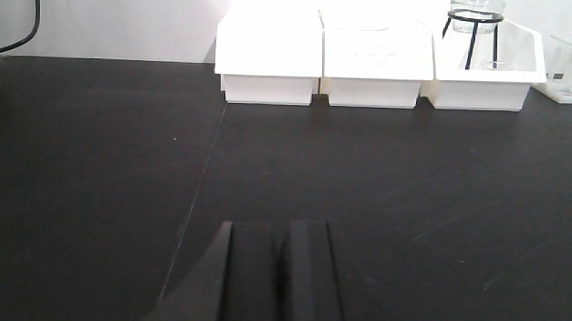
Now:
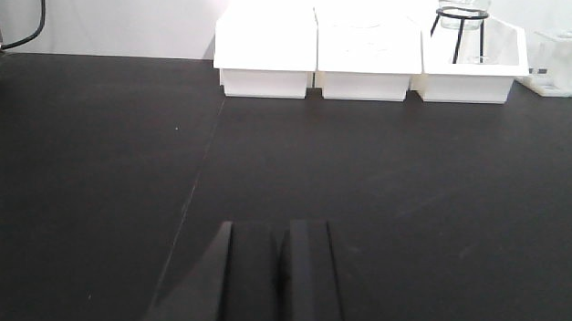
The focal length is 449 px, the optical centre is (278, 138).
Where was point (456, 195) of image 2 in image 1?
[475, 214]
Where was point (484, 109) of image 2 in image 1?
[499, 117]
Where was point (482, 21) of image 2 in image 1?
[496, 24]
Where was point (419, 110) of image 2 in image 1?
[430, 118]
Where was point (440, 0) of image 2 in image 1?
[451, 2]
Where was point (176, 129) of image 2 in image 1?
[175, 138]
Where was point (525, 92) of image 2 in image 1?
[542, 99]
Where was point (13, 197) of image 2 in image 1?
out of view
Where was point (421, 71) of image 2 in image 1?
[433, 77]
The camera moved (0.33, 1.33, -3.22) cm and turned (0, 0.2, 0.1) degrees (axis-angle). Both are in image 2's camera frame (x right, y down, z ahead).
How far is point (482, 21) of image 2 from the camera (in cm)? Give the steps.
In image 1: (496, 24)
Lens distortion: small
Without the rotation = (496, 24) rotated by (0, -0.2, -0.1) degrees = (494, 24)
Disparity in x = 494 - 482 = 12 px
Pixels from centre = 494 - 278 = 216 px
Depth = (focal length * move right - pixels from centre * move ahead) / disparity = (449 * 0.33 - 216 * (-3.22)) / 12 = (148.17 - (-695.52)) / 12 = 843.69 / 12 = 70.3 cm
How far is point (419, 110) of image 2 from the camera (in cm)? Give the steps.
In image 1: (430, 118)
Lens distortion: small
Without the rotation = (430, 118) rotated by (0, -0.2, -0.1) degrees = (428, 118)
Disparity in x = 428 - 419 = 9 px, too small to triangulate
Depth by eye ≈ 67.6 cm
